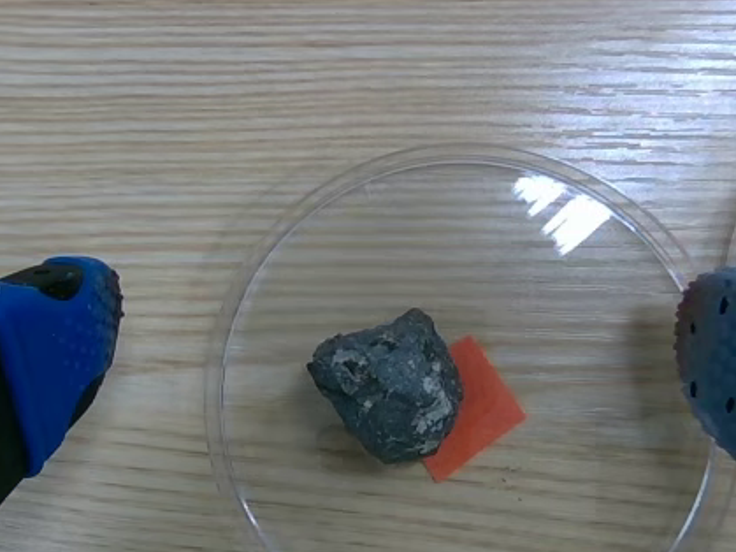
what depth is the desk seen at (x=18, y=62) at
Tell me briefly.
The desk seen at (x=18, y=62) sits about 14.2cm away.

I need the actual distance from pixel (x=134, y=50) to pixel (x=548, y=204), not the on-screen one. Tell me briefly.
Roughly 8.9cm.

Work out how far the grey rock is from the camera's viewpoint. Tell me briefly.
Depth: 11.7cm.

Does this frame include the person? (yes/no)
no

